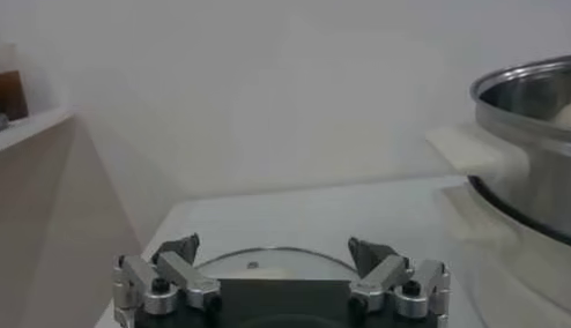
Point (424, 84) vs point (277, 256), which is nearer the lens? Point (277, 256).
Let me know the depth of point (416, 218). About 21.8 in.
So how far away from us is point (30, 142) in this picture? About 27.7 in.
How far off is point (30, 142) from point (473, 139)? About 29.8 in.
